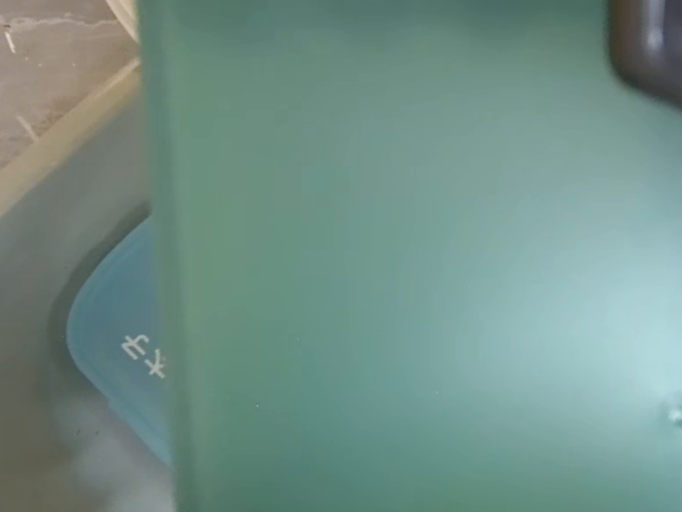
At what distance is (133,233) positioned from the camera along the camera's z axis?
8.05 inches

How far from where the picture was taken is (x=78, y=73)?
235 mm

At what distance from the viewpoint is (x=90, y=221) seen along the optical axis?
0.645ft

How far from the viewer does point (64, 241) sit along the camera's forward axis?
193 mm

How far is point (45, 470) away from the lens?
191mm

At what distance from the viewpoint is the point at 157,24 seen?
69 mm
